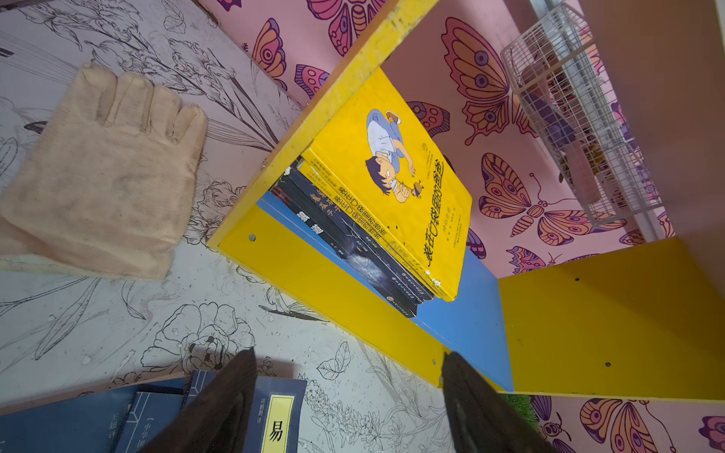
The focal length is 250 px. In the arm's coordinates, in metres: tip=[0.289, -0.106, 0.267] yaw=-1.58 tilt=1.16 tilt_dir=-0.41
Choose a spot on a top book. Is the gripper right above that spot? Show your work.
Top book: pixel (383, 172)
Spot straight below the gripper: (182, 379)
Offset right in the picture ≈ 0.078 m
Offset up in the picture ≈ 0.154 m
Picture right, in the arm's axes = (cos(yaw), sin(yaw)) = (cos(-1.58), sin(-1.58)) = (-0.009, -1.000)
Picture up, in the arm's axes = (-sin(yaw), cos(yaw)) = (1.000, -0.009)
Move = offset right * picture right + offset up * picture up = 0.078 * (-0.009, -1.000) + 0.154 * (1.000, -0.009) = (0.153, -0.079) m
Target = tip + move = (0.289, -0.106) + (0.153, -0.079) = (0.442, -0.185) m
Length of the move = sqrt(0.153^2 + (-0.079)^2) = 0.172 m
Lined up (within 0.02 m)? 0.172 >= 0.02, so no
